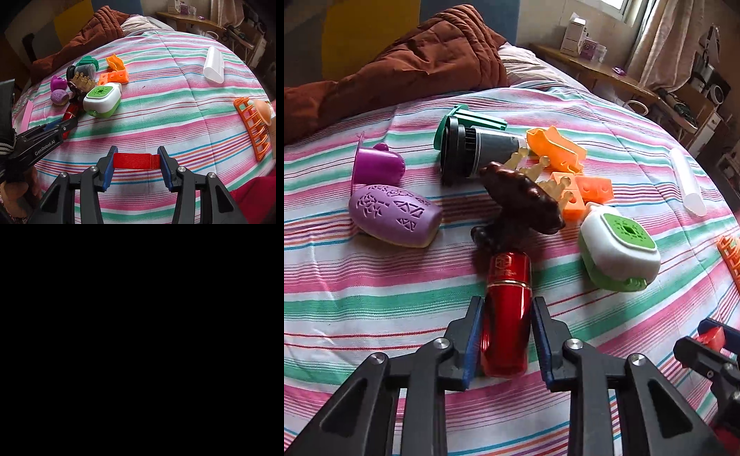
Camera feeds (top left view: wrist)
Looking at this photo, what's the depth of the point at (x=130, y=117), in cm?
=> 16.9 cm.
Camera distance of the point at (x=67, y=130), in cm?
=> 14.6 cm.
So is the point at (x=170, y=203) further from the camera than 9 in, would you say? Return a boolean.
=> False
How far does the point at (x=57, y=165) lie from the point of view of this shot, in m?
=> 0.144 m.
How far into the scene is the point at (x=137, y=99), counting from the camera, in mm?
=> 183 mm.
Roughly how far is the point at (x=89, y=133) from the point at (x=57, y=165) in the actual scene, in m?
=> 0.095 m.
